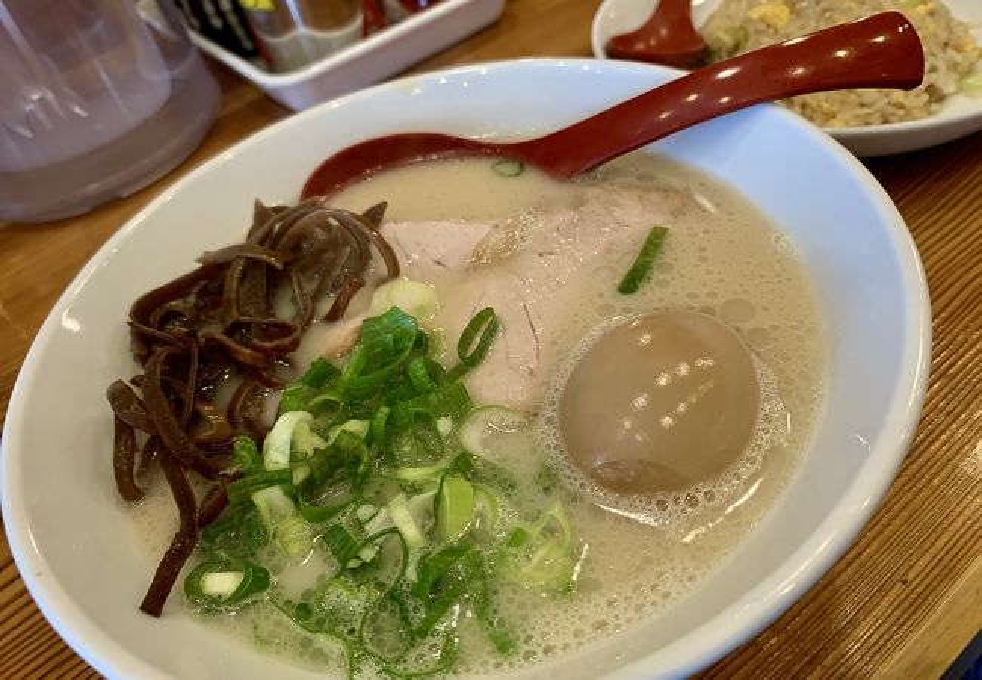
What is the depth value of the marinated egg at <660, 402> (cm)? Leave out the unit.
24.1

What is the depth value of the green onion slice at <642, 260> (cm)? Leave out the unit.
28.2

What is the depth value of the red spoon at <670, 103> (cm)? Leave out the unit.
28.8

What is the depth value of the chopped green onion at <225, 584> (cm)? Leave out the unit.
23.8

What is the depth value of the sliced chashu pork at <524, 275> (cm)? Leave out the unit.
28.8

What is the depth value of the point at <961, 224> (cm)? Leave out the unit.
29.5

